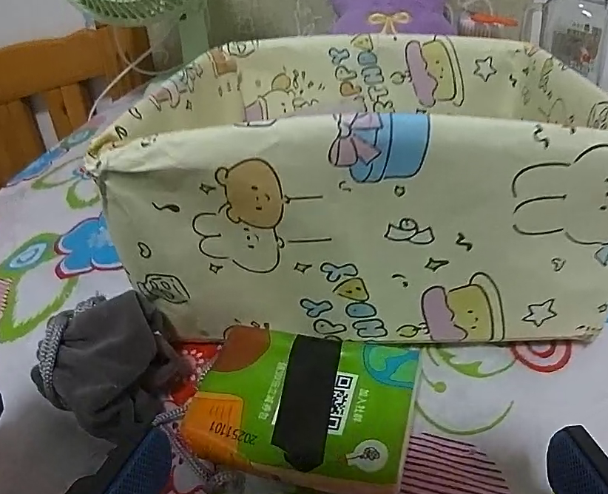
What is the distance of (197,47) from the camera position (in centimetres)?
52.5

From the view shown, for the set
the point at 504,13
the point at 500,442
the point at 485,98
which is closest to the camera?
the point at 500,442

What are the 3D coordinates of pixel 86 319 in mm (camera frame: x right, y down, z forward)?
(-88, 26, 166)

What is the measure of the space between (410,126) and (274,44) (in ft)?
0.541

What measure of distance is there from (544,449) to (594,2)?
1.494 feet

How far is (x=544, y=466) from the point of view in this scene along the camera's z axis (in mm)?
131

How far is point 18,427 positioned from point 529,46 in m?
0.339

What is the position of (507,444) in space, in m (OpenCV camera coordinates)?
(0.073, 0.071, 0.142)

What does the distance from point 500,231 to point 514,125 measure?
3.6 cm

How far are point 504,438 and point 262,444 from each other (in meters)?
0.088

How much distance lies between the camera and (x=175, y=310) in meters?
0.179

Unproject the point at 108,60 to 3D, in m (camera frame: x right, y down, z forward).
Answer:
(-0.318, -0.303, 0.642)

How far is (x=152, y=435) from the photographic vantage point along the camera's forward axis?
0.327ft

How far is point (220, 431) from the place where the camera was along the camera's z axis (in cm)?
13.5

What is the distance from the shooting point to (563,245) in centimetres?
13.8

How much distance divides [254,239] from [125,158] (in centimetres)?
5.1

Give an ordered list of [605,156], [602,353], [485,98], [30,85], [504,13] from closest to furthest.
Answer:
1. [605,156]
2. [602,353]
3. [485,98]
4. [504,13]
5. [30,85]

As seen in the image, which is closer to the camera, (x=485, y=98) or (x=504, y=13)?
(x=485, y=98)

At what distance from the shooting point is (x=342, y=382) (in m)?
0.146

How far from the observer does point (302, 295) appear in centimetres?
16.6

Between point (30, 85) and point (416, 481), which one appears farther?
point (30, 85)

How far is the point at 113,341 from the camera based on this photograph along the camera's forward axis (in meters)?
0.158

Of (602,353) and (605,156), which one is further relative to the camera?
(602,353)
